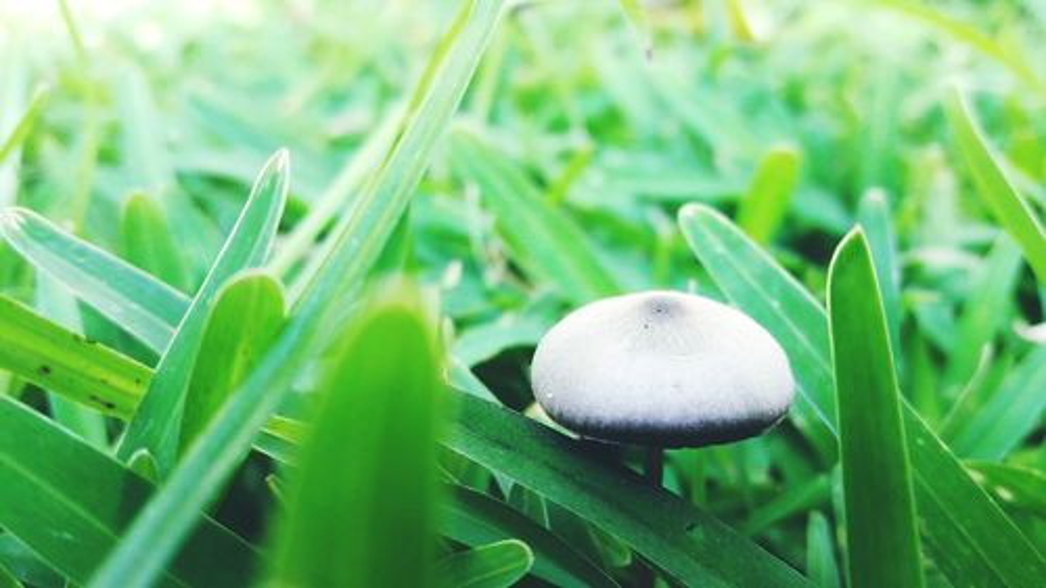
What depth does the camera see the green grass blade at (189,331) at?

Depth: 15.1 centimetres.

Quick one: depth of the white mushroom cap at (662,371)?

Maybe 14.6 centimetres.

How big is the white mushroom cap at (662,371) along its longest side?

About 2.5 centimetres.

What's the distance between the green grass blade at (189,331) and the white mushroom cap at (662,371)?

The distance is about 4.7 centimetres.

